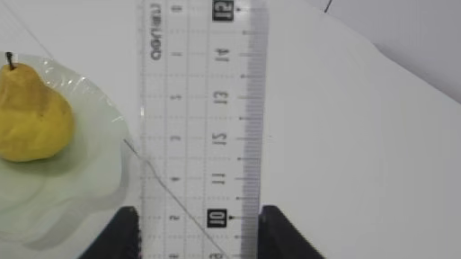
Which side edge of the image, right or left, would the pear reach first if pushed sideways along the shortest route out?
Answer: Left
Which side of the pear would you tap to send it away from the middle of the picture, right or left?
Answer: Right
